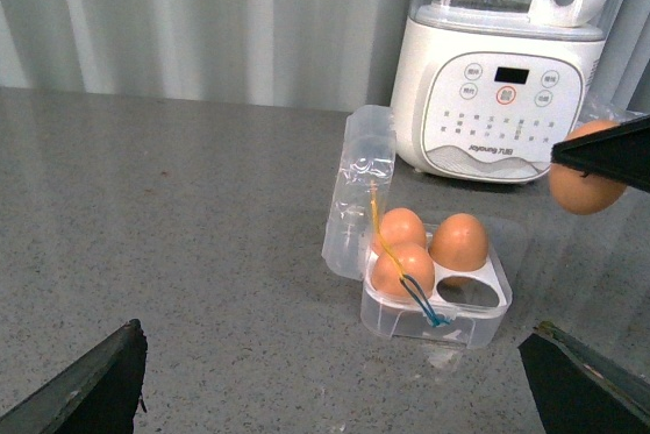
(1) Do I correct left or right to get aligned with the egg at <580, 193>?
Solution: Right.
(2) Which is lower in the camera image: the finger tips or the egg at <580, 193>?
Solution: The finger tips.
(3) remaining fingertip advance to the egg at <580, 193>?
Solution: 4.9 in.
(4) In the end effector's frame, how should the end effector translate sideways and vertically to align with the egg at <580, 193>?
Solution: Right by 5.1 in / down by 0.9 in.
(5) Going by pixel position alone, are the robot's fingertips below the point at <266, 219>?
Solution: Yes.
